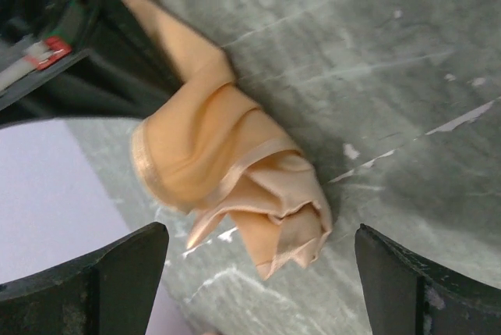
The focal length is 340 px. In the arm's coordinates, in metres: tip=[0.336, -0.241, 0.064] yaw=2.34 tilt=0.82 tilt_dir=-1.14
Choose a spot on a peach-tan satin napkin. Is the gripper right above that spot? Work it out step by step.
Peach-tan satin napkin: at (222, 165)
Where the gripper would land: (293, 206)
Error right in the image ≈ -0.041 m
Error up in the image ≈ 0.009 m
Image right, in the arm's axes = (cos(yaw), sin(yaw)) = (cos(2.34), sin(2.34)) = (-0.696, 0.718)
Image up, in the arm's axes = (-sin(yaw), cos(yaw)) = (-0.718, -0.696)
Move = error right × image right + error up × image up = -0.041 × (-0.696, 0.718) + 0.009 × (-0.718, -0.696) = (0.022, -0.036) m
Target = tip + move = (0.336, -0.241) + (0.022, -0.036) = (0.358, -0.277) m
Distance to move = √(0.022² + (-0.036)²) = 0.042 m
Lined up (within 0.02 m)? 0.042 ≥ 0.02, so no
